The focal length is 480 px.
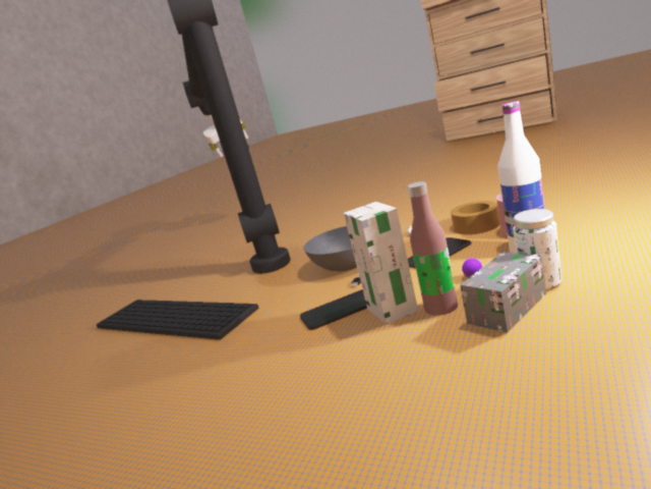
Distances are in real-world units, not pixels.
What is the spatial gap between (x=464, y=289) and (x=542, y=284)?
0.146 meters

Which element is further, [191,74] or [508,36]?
[508,36]

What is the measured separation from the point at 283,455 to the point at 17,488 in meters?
0.401

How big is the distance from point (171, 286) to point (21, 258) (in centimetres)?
152.4

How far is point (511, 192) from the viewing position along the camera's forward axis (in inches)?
36.78

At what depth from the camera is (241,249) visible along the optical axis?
5.086 feet

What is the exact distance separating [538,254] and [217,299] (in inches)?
29.34

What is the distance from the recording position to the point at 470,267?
2.998 ft

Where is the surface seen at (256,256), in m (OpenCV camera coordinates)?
(-0.186, 0.032, 1.292)

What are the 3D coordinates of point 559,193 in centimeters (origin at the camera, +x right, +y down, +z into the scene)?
(62.9, -13.8, 127.6)

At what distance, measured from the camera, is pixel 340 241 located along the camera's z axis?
124.6cm

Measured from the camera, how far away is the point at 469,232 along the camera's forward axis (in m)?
1.156

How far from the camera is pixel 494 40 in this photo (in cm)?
222.7

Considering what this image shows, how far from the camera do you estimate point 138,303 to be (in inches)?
49.30

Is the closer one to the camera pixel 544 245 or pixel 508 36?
pixel 544 245

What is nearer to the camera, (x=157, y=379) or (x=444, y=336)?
(x=444, y=336)

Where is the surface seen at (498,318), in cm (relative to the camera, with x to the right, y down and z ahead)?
(26.7, 11.4, 73.4)

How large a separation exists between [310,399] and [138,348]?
0.498m

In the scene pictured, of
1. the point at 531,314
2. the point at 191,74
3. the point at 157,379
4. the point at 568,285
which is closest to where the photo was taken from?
the point at 531,314

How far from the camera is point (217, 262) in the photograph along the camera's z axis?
58.26 inches

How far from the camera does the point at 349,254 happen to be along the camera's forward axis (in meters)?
1.075

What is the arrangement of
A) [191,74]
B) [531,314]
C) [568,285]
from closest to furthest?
[531,314] → [568,285] → [191,74]

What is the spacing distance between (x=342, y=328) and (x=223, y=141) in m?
0.566
